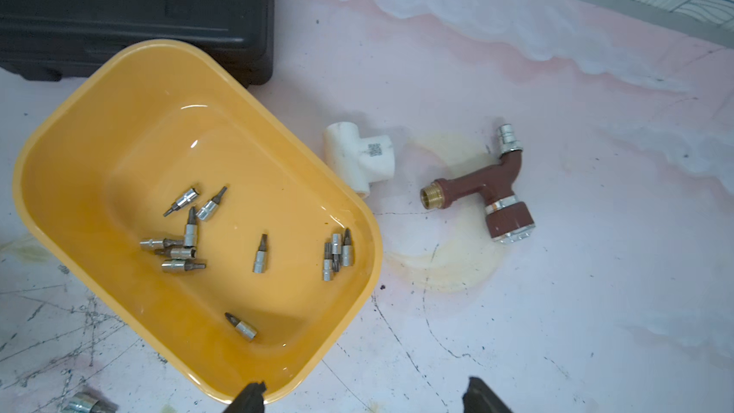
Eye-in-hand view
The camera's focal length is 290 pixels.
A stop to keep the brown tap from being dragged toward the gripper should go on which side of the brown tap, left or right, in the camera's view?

left

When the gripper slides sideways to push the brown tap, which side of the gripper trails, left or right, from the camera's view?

left

